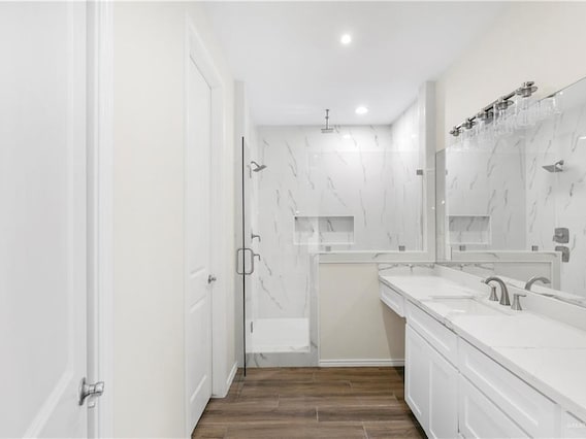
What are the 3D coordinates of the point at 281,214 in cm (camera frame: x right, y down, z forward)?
(-11, -4, 346)

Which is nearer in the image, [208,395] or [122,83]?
[122,83]

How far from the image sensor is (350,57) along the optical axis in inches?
114

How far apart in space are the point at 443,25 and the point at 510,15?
0.40 metres

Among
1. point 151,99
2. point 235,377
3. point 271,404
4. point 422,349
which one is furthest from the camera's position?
point 235,377

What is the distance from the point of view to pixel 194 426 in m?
2.26

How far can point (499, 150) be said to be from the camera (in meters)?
2.34

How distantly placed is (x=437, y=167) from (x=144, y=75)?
2.70 meters

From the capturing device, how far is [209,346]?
104 inches

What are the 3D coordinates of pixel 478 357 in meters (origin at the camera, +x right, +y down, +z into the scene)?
(0.75, 0.56, 1.47)

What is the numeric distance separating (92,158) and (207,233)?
63.7 inches

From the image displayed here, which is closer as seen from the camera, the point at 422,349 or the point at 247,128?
the point at 422,349

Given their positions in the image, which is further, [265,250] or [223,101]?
[265,250]

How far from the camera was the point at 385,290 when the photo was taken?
315cm

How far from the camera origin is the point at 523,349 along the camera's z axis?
132 centimetres

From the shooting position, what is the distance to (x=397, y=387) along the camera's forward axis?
2.88 m

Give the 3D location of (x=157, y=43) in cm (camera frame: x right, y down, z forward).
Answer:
(-55, -72, 148)

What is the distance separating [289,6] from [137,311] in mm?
1983

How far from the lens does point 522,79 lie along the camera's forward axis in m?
2.13

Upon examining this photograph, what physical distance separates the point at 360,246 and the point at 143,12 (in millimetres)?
2553

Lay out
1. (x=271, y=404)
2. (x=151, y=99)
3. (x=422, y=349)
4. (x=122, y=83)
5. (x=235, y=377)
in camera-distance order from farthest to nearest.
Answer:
(x=235, y=377)
(x=271, y=404)
(x=422, y=349)
(x=151, y=99)
(x=122, y=83)

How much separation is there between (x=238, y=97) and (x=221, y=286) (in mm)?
1741

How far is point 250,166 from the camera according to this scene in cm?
346
